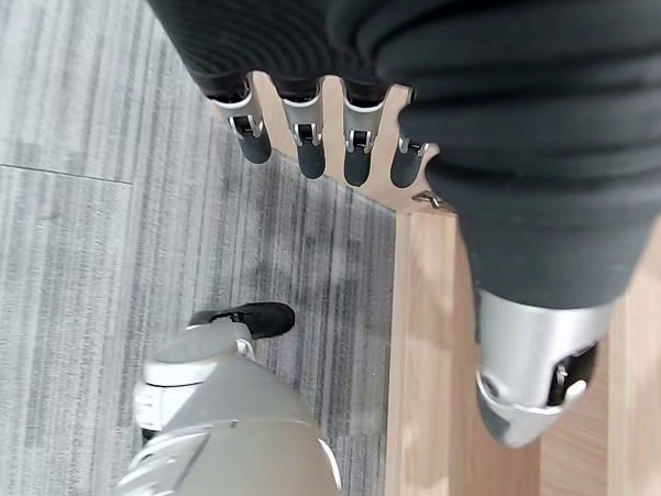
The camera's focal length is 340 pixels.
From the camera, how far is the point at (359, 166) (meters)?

0.179

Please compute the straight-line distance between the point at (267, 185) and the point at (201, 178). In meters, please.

0.120

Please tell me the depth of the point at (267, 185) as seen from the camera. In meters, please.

0.678

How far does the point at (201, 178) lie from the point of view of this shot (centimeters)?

64.1

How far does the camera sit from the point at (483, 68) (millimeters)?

52

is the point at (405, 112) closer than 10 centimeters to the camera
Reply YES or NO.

YES

